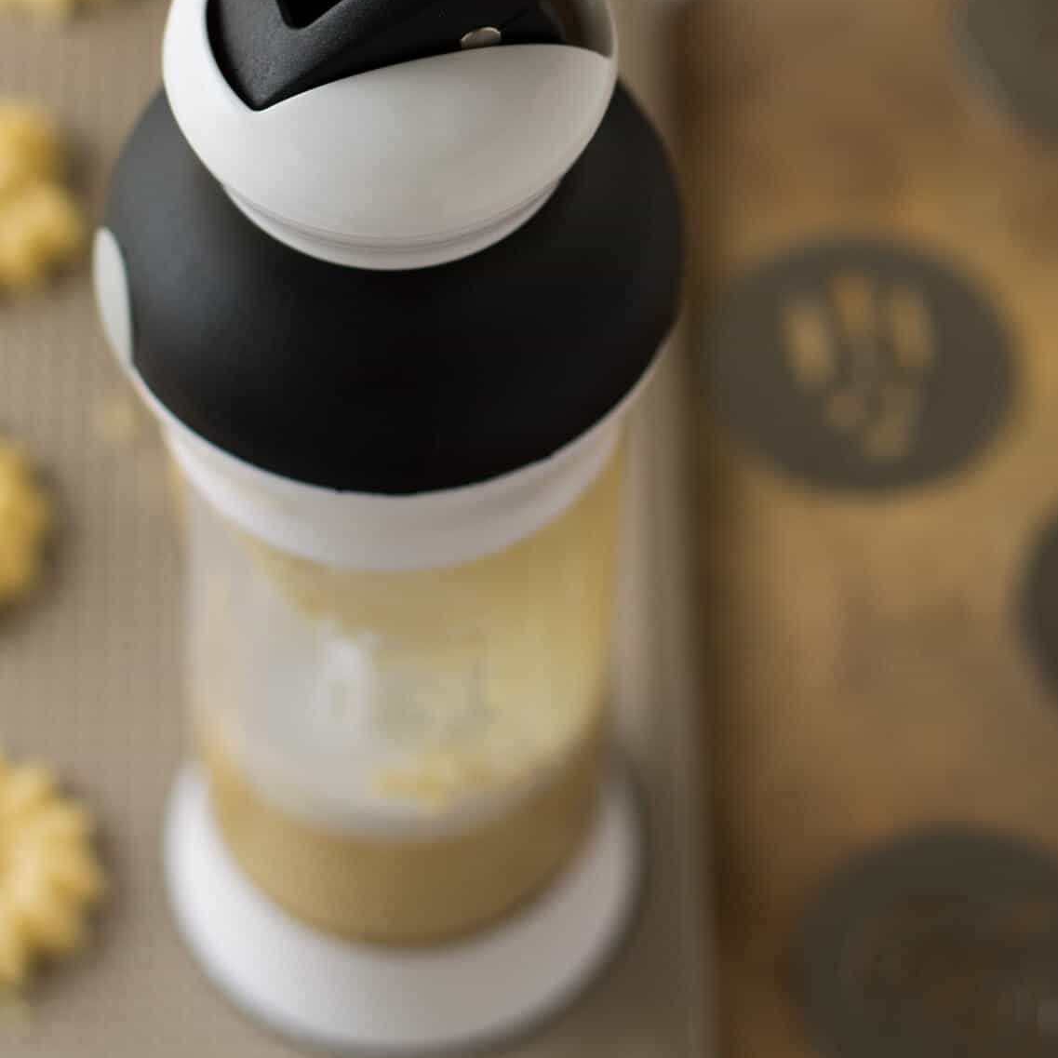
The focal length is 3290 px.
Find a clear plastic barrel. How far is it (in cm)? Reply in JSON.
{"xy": [404, 718], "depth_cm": 46.1}
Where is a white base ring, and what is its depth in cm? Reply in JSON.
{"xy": [391, 975], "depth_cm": 49.7}
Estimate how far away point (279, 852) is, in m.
0.485
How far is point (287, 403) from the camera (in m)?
0.390
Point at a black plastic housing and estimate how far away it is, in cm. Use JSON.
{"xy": [396, 327], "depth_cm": 38.9}
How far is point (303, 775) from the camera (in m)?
0.471
